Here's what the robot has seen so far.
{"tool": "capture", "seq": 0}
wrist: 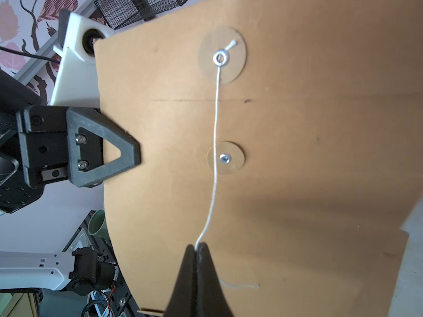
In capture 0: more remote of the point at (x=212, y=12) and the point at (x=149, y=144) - the point at (x=149, y=144)
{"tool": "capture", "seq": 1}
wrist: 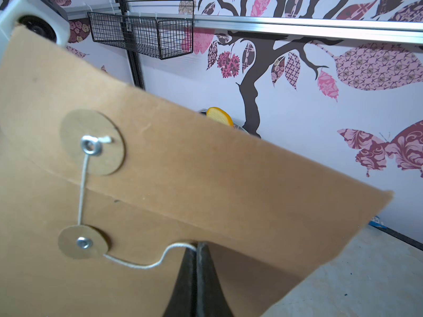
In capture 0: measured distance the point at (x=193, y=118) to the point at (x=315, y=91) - 0.06 m
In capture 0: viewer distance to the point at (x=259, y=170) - 0.11 m
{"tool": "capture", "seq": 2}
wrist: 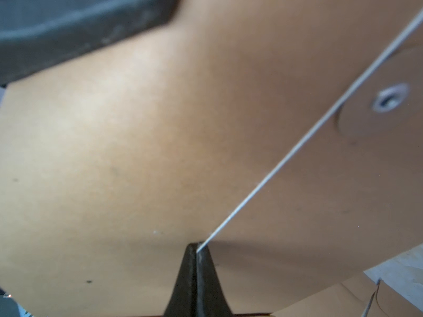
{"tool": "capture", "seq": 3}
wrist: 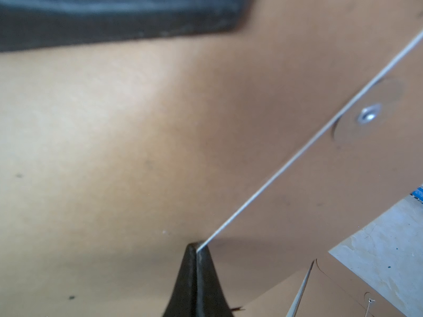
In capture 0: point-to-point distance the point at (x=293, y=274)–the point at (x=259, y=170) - 0.08 m
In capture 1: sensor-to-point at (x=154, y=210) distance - 0.08 m
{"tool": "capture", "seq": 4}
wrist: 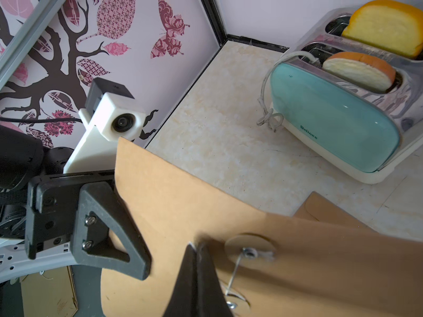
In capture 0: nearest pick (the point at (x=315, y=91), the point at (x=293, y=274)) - the point at (x=315, y=91)
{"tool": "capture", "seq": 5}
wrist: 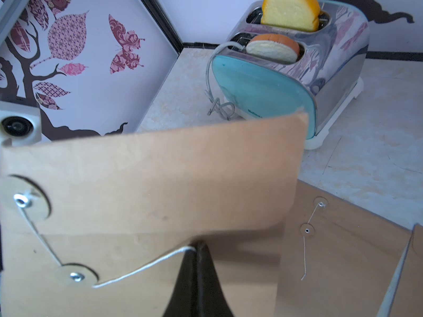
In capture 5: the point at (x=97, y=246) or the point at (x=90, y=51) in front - the point at (x=97, y=246)
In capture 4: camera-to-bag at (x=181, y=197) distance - 0.10 m
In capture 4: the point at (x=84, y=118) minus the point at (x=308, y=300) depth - 0.05 m
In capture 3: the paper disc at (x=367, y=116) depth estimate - 0.07 m
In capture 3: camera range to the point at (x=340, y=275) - 0.41 m
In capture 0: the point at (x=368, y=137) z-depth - 0.09 m
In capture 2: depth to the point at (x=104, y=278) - 0.10 m
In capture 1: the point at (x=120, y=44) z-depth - 0.64 m
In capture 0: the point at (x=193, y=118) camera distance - 0.11 m
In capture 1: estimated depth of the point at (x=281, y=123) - 0.58 m
